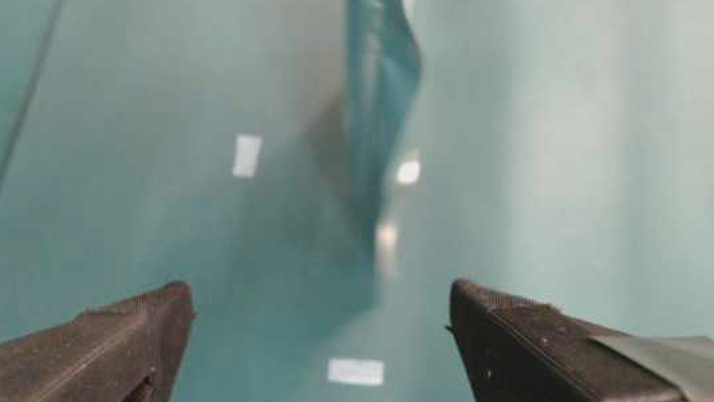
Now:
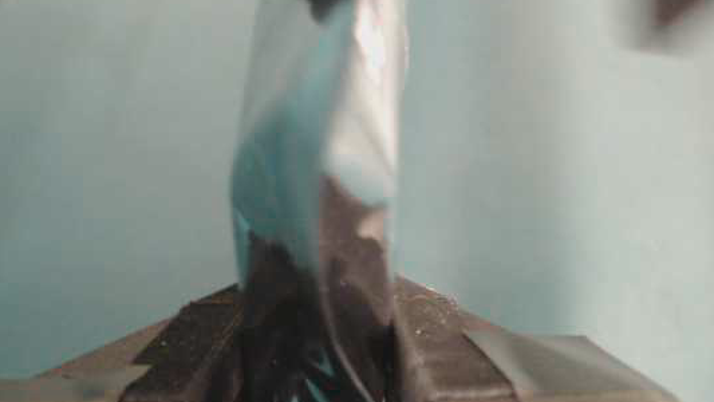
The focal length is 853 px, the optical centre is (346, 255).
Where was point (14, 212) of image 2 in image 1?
[182, 76]
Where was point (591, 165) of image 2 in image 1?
[525, 34]
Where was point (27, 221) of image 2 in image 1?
[191, 81]
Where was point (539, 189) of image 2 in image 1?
[491, 50]
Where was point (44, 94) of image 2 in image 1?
[189, 8]
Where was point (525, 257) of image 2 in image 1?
[481, 90]
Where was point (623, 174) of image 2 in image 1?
[545, 39]
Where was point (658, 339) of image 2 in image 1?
[559, 133]
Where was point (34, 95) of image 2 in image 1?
[183, 9]
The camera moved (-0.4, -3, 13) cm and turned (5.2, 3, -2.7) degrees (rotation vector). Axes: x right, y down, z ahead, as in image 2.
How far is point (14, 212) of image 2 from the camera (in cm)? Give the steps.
In image 1: (182, 76)
Lens distortion: small
With the camera's turn undone = (182, 76) rotated by (-5.2, -3, 2.7) degrees = (145, 145)
Parallax in x = 145 - 14 = 131 px
Pixels from centre = 145 - 346 = -201 px
Depth = (focal length * move right - pixels from centre * move ahead) / parallax = (853 * (-0.4) - (-201) * 13) / 131 = (-341.2 - (-2613)) / 131 = 2271.8 / 131 = 17.3 cm
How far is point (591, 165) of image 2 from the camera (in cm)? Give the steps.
In image 1: (525, 34)
Lens distortion: small
With the camera's turn undone = (525, 34) rotated by (-5.2, -3, 2.7) degrees = (484, 124)
Parallax in x = 484 - 591 = -107 px
Pixels from centre = 484 - 346 = 138 px
Depth = (focal length * move right - pixels from centre * move ahead) / parallax = (853 * (-0.4) - 138 * 13) / (-107) = (-341.2 - 1794) / (-107) = -2135.2 / (-107) = 20.0 cm
